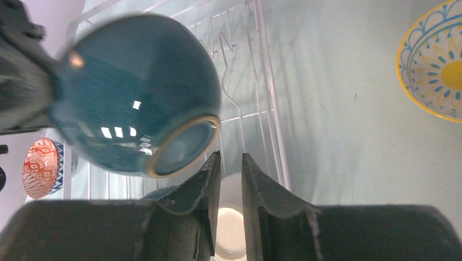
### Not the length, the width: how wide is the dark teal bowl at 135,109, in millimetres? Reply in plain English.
Side to side, the width of the dark teal bowl at 135,109 is about 99 mm.

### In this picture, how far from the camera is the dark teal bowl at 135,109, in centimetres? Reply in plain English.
Measured from the camera, the dark teal bowl at 135,109 is 12.7 cm away.

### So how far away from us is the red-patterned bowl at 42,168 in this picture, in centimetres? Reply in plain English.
Along the camera's viewing axis, the red-patterned bowl at 42,168 is 48.3 cm out.

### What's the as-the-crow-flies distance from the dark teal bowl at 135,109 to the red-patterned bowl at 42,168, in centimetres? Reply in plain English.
The Euclidean distance from the dark teal bowl at 135,109 to the red-patterned bowl at 42,168 measures 50.3 cm.

